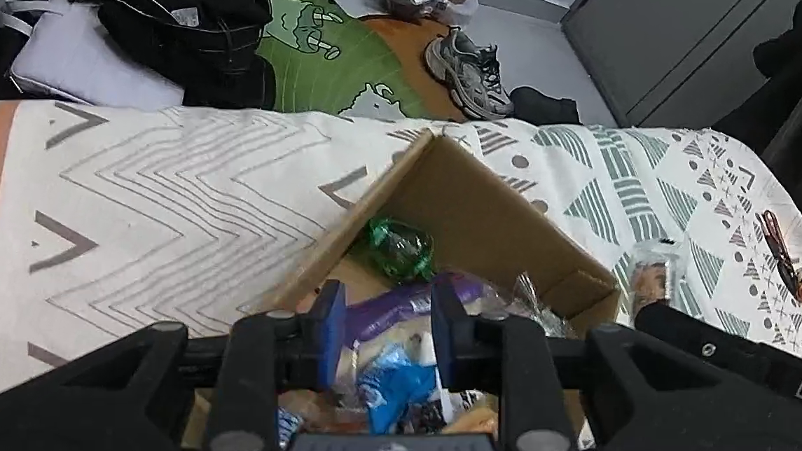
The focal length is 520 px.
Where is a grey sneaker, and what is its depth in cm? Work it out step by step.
Location: (457, 61)
Endpoints: (451, 94), (496, 57)
Apparent span = sqrt((496 - 451)^2 + (94 - 57)^2) = 58 px
Real span ≈ 13.9 cm
Depth = focal length * real span / apparent span = 520 * 13.9 / 58 = 124.6 cm
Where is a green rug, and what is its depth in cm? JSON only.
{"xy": [328, 61], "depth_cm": 111.2}
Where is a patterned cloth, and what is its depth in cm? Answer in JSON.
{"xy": [45, 230], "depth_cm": 25.3}
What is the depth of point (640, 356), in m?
0.084
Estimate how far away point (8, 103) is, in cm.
27.9
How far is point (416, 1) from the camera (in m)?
1.248
